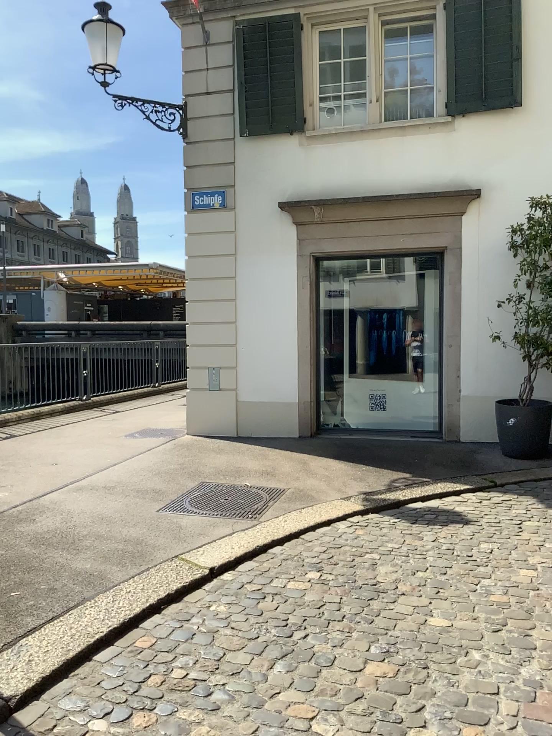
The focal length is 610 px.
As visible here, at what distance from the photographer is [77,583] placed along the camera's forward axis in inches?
132

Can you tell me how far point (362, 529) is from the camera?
14.1ft

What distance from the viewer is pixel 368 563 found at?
369 cm

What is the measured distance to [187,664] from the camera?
8.79 feet

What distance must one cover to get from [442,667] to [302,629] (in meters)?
0.68

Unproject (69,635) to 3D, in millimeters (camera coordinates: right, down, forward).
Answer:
(-987, 1278, 2912)

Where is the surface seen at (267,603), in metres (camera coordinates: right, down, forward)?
(-0.05, 1.25, 3.22)

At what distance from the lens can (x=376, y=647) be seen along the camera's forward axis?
274 cm

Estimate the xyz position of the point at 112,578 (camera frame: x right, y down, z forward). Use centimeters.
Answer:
(-92, 119, 344)

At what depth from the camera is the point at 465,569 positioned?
138 inches

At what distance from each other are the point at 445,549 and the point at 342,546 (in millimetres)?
652

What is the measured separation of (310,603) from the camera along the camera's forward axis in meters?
3.20

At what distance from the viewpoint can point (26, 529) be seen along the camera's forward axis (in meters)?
4.07

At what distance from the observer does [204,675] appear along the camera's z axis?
259cm
